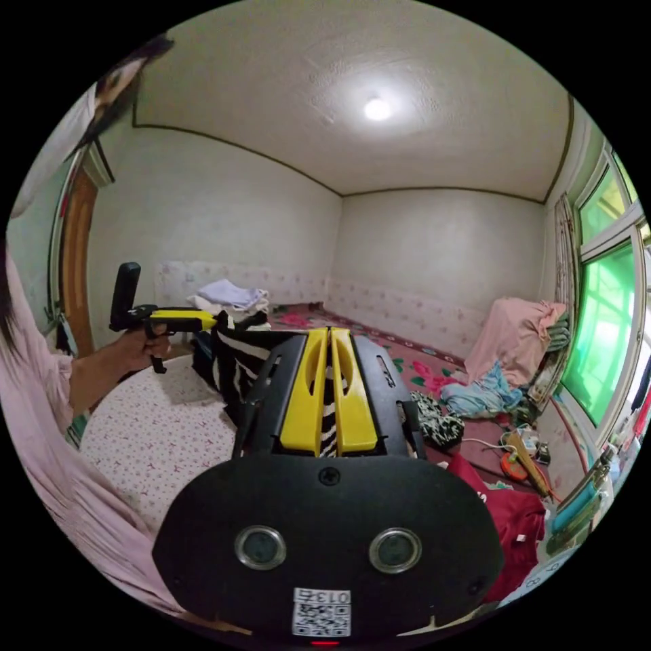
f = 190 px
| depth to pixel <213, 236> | 1.7 m |
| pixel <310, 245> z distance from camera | 2.5 m |
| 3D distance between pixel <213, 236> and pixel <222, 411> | 1.9 m |
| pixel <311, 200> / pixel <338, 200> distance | 0.5 m |
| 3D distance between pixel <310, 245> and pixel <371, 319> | 1.3 m |
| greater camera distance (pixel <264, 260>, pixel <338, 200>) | pixel <338, 200> |
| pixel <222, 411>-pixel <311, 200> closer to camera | pixel <222, 411> |
